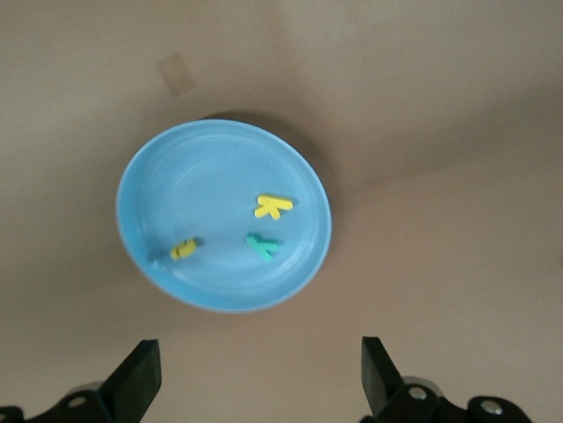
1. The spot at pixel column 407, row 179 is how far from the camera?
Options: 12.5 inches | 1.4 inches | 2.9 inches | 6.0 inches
12.5 inches
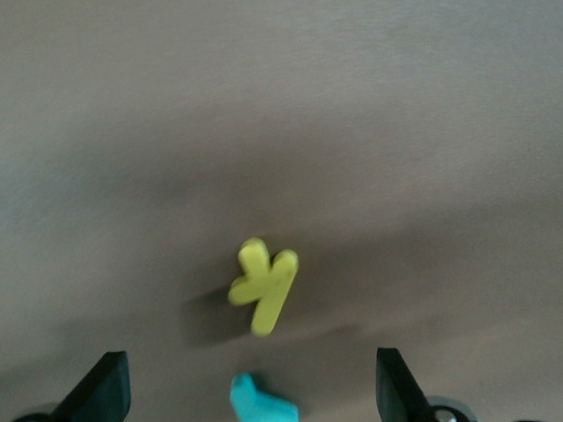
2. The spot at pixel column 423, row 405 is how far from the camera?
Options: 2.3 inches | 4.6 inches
4.6 inches
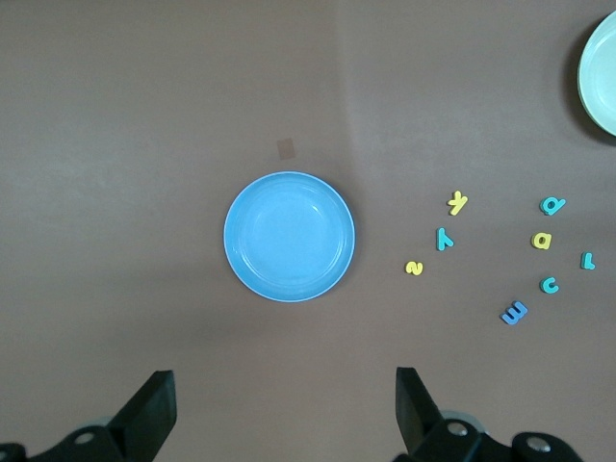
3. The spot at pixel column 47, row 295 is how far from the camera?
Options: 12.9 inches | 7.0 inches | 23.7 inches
23.7 inches
